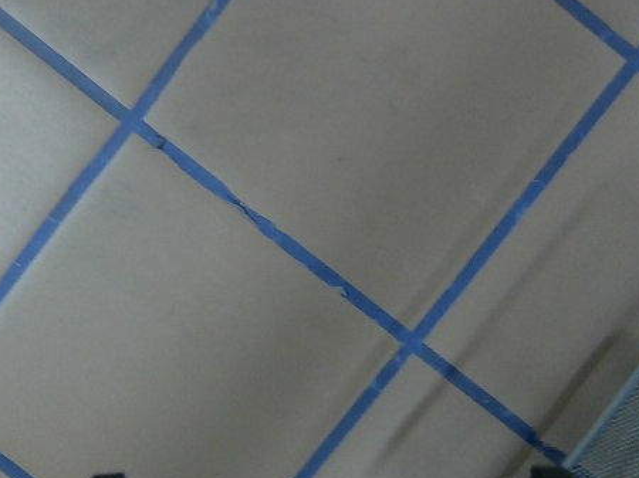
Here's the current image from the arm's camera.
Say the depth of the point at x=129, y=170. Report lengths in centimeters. Close to 43.4 centimeters.
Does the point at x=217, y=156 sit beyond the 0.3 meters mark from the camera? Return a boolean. true
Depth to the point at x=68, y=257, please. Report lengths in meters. It's 0.435 meters away.
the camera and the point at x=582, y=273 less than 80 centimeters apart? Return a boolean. true
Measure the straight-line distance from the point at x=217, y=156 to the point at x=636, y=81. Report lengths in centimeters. 28.1 centimeters or so.
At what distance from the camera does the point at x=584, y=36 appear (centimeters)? Roughly 44.8 centimeters from the viewpoint.
